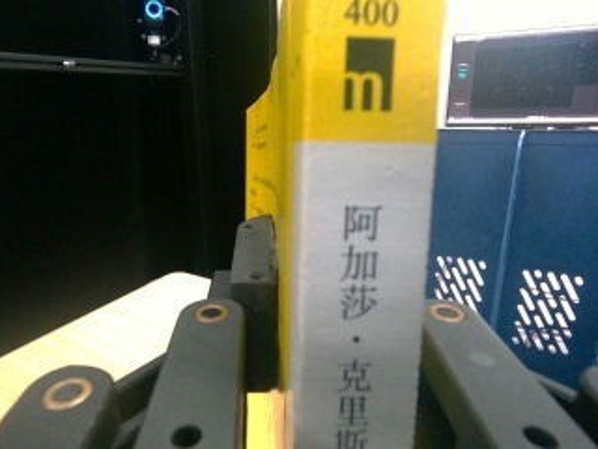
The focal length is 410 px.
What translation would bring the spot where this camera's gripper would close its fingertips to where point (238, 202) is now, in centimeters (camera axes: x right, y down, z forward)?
(-25.5, -9.6, 156.4)

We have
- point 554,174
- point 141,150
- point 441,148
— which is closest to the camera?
point 554,174

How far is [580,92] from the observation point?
65.07 inches

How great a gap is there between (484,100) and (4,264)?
1.906 meters

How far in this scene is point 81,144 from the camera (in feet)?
4.357

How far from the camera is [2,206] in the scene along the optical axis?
1.125 metres

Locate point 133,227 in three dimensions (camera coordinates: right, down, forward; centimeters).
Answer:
(-66.2, 1.1, 158.1)

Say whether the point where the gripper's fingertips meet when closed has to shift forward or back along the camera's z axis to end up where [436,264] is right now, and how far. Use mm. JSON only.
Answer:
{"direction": "forward", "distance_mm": 345}

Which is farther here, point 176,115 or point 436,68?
point 176,115

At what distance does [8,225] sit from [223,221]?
79.8 centimetres

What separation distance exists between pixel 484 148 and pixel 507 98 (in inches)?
62.16

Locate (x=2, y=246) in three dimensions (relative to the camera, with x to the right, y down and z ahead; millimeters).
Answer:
(-881, 64, 1141)

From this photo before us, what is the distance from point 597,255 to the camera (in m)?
0.388

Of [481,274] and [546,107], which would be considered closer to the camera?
[481,274]

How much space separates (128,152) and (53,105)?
330 millimetres

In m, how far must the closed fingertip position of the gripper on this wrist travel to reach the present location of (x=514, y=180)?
0.348

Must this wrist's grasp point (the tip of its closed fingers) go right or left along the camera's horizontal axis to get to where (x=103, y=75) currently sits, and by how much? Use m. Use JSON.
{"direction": "left", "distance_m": 0.661}

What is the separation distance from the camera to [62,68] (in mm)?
1141

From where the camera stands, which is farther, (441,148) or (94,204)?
(94,204)

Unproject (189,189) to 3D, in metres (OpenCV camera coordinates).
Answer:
(-0.468, -0.148, 1.706)

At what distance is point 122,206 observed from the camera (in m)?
1.521

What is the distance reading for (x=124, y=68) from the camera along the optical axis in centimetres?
131.9

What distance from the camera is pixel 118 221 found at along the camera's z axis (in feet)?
4.983

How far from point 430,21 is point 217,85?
166.5 cm

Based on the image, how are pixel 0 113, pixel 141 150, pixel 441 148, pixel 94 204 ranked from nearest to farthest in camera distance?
pixel 441 148 < pixel 0 113 < pixel 94 204 < pixel 141 150

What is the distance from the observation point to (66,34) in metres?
1.234

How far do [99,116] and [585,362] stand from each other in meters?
1.463
